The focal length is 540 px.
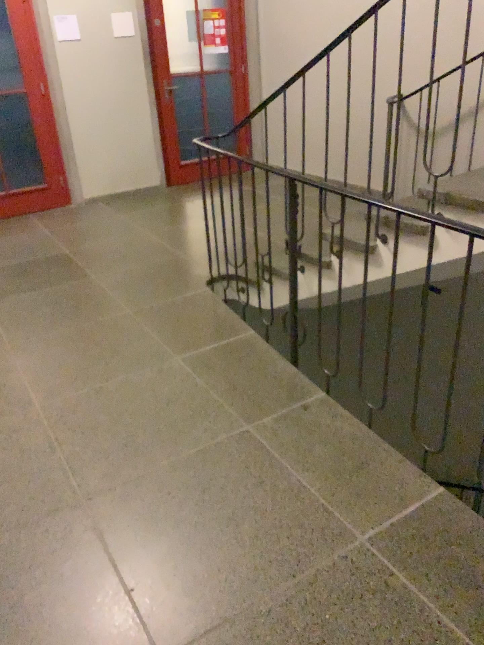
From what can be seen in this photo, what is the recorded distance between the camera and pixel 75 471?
203 centimetres

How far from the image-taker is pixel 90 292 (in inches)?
140

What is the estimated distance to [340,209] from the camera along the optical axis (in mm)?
2236

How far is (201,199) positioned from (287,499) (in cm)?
210

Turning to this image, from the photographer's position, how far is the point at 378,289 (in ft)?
8.82

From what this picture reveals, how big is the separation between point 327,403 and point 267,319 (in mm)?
777

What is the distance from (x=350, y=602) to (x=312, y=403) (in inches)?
36.7

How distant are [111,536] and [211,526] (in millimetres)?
327

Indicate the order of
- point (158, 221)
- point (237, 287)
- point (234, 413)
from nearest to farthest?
point (234, 413) < point (237, 287) < point (158, 221)

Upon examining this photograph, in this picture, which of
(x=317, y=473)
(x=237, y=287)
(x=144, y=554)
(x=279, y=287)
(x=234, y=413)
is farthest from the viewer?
(x=237, y=287)

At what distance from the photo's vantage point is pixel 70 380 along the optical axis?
2605 mm

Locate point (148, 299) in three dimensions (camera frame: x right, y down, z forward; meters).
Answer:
(-0.58, -0.10, 3.38)

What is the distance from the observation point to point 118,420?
2.31 meters

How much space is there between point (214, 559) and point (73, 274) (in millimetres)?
2679

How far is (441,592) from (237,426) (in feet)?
3.22

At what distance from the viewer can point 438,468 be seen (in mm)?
1865

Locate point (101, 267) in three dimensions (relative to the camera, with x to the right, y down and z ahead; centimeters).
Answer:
(-102, -35, 394)

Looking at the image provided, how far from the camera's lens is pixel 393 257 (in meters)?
1.98

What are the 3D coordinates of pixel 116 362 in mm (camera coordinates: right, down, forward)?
(-633, 240, 2734)

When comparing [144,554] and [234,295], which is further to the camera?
[234,295]

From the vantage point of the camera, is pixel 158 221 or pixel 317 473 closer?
pixel 317 473

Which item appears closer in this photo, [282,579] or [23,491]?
[282,579]

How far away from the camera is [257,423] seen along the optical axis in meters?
2.25
